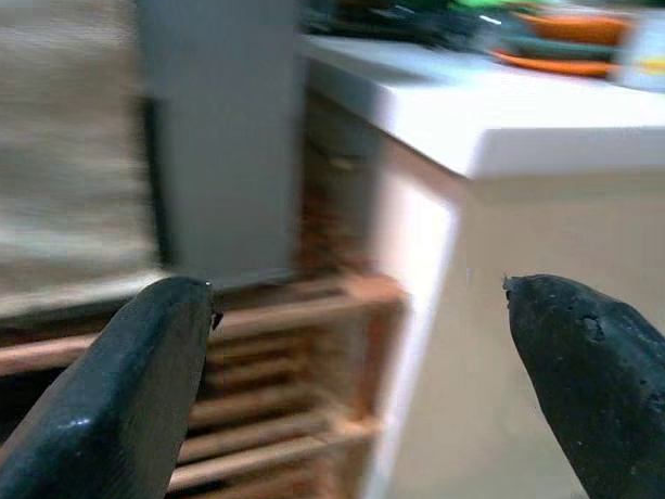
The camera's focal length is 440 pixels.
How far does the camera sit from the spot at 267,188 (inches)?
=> Around 13 in
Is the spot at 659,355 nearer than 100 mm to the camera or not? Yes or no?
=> Yes
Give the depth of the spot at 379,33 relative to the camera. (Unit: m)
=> Around 0.88 m
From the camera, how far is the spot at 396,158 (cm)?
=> Around 40 cm
